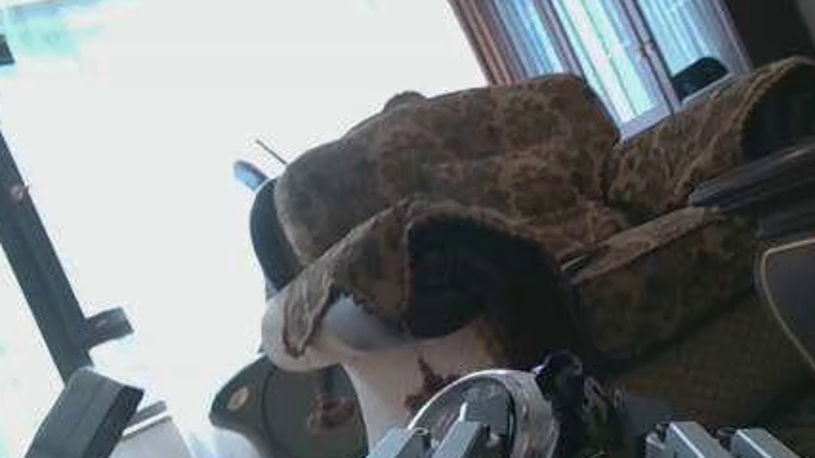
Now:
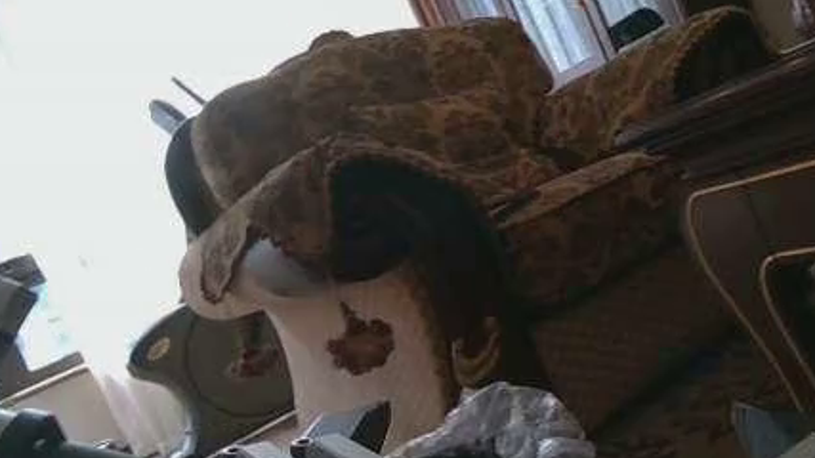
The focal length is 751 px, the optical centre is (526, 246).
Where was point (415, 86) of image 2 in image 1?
[485, 143]
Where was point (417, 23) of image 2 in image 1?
[484, 80]
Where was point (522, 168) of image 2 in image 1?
[590, 222]
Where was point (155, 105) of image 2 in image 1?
[239, 165]
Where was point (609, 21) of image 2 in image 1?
[672, 71]
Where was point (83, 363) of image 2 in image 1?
[166, 411]
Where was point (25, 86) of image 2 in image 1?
[120, 149]
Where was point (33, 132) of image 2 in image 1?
[126, 191]
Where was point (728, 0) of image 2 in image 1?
[793, 50]
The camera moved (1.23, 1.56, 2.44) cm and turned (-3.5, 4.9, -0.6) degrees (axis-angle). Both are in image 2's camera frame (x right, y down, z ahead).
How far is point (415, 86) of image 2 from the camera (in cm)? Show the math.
In image 1: (485, 143)
Lens distortion: small
Corrected for the turn = (485, 143) rotated by (3.5, -4.9, 0.6) degrees = (421, 94)
Shift in y = 94 - 86 = 8 px, too small to triangulate
Estimated depth ≈ 192.8 cm
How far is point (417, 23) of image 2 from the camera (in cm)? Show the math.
In image 1: (484, 80)
Lens distortion: small
Corrected for the turn = (484, 80) rotated by (3.5, -4.9, 0.6) degrees = (420, 29)
Shift in y = 29 - 23 = 6 px, too small to triangulate
Estimated depth ≈ 417.2 cm
